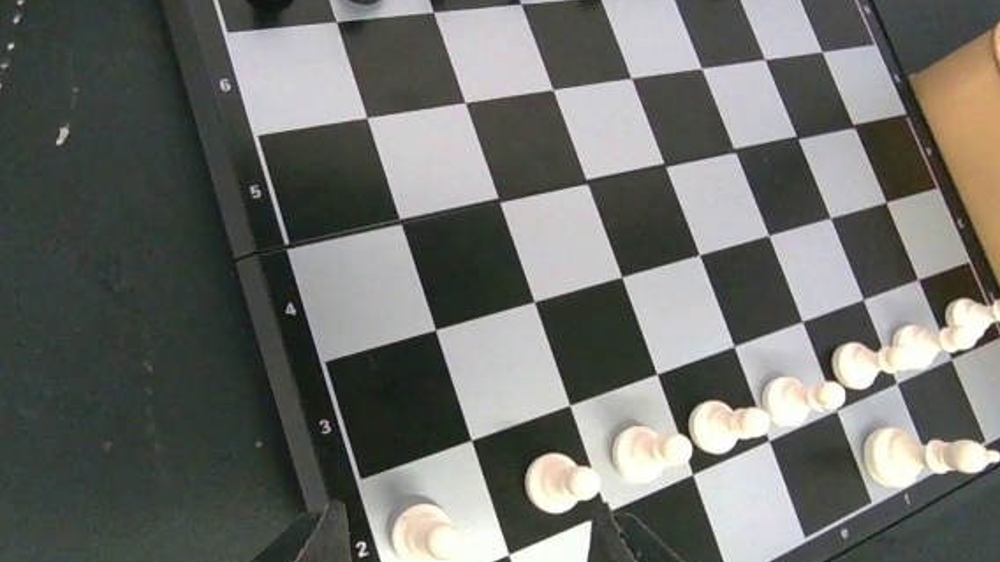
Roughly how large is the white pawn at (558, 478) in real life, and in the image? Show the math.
Actual size ~ 1.5 cm
Edges: (547, 455), (573, 507)
Size in pixels = sqrt((573 - 547)**2 + (507 - 455)**2) = 58 px
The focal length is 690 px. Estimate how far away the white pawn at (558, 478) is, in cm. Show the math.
Depth = focal length * actual size / size in pixels = 690 * 1.5 / 58 = 17.8 cm
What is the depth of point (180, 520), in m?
0.17
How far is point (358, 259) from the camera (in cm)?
18.7
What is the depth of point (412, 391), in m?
0.18
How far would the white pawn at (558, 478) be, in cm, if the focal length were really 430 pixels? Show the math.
Depth = focal length * actual size / size in pixels = 430 * 1.5 / 58 = 11.1 cm
